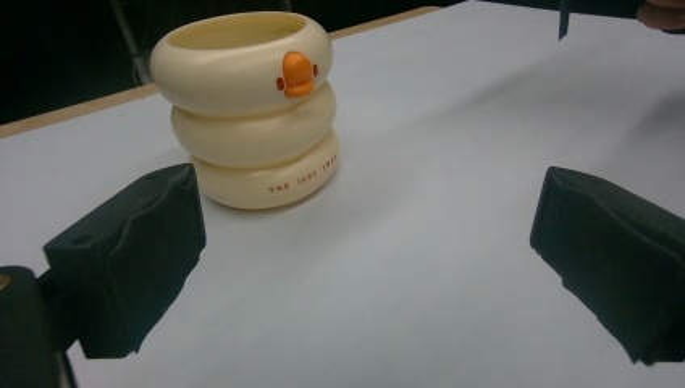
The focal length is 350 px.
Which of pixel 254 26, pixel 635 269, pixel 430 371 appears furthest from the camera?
pixel 254 26

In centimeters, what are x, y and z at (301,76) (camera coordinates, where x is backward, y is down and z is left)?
(-17.5, -5.8, 2.0)

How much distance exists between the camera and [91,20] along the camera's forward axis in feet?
4.381

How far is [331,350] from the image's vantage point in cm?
15.2

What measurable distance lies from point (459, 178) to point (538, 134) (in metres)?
0.099

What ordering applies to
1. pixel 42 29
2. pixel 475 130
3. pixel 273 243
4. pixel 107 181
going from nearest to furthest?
pixel 273 243 < pixel 107 181 < pixel 475 130 < pixel 42 29

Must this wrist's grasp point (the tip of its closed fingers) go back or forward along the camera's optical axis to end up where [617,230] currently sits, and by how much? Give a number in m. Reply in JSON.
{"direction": "back", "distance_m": 0.046}

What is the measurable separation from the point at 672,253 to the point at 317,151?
0.178 meters

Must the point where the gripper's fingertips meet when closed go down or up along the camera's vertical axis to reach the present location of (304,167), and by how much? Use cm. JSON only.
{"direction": "up", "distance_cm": 2.2}

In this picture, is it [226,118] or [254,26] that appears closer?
[226,118]

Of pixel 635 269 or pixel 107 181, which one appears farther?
pixel 107 181

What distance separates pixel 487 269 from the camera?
0.183 metres

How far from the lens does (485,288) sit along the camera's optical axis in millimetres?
173

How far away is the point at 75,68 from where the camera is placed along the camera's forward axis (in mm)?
1373

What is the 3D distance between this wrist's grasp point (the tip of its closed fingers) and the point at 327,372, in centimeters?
7.7

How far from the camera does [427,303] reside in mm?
168

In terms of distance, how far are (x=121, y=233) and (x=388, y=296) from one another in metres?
0.133

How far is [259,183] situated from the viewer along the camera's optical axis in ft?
0.677

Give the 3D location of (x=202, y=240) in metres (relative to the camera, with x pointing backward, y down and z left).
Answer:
(-0.088, 0.012, 0.035)

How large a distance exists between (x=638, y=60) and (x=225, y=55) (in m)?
0.500

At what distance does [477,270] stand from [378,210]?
2.70 inches

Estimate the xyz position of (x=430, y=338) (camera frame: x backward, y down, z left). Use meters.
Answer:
(-0.154, 0.064, -0.040)

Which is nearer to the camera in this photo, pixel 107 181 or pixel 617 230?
pixel 617 230

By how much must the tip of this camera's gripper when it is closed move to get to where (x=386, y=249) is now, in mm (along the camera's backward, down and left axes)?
(-84, 25, -15)

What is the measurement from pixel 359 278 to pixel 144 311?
0.410 feet

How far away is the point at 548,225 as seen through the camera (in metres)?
0.082

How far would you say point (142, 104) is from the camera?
1.243 feet
